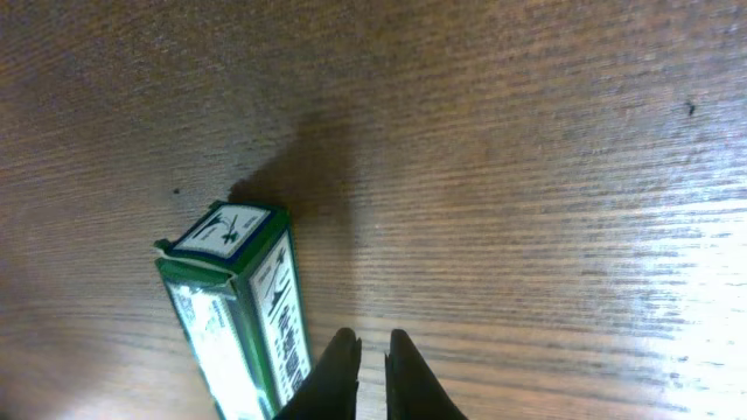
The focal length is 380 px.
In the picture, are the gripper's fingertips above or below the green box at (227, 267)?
below
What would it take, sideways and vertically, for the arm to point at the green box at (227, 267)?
left: 3cm; up: 2cm
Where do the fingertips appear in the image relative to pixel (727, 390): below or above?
above
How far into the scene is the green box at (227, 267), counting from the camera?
9cm
